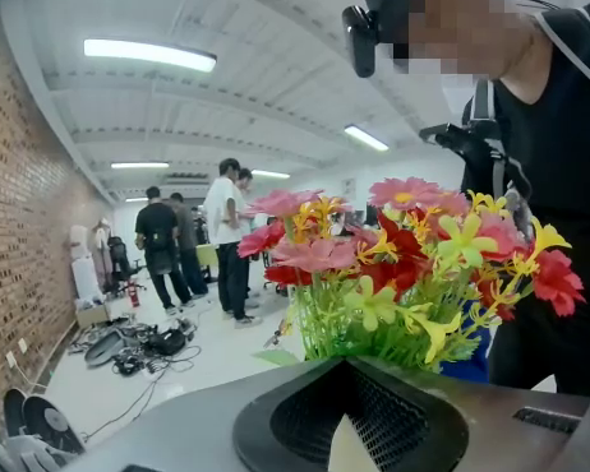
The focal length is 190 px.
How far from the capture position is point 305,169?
20.326ft

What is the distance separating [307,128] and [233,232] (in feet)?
9.385

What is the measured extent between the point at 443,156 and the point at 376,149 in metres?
1.660

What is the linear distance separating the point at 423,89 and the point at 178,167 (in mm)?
5895

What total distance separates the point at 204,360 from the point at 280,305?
4.045 feet

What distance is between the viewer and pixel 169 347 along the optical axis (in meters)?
1.507

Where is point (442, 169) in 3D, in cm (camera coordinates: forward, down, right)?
(320.4, -150.6, 294.7)

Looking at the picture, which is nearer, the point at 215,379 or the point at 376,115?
the point at 215,379

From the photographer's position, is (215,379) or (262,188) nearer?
(215,379)

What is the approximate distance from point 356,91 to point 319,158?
312.0cm

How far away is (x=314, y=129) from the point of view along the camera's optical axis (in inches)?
150.74

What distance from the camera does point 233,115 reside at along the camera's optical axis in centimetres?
331.7

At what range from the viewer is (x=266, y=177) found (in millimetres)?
6004

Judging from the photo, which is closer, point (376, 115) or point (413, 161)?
point (376, 115)

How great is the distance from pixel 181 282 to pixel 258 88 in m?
3.034

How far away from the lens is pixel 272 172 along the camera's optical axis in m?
6.013

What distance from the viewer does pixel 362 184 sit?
4653 millimetres

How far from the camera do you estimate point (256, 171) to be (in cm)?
583.5

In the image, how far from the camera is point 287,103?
3.053 m

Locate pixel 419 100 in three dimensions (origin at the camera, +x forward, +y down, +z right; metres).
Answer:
(1.931, -1.839, 1.481)

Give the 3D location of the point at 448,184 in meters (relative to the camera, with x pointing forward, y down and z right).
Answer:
(3.117, -1.164, 3.035)

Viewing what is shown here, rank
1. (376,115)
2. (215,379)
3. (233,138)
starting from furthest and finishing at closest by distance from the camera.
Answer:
1. (233,138)
2. (376,115)
3. (215,379)

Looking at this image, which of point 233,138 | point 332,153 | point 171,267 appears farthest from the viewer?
point 332,153
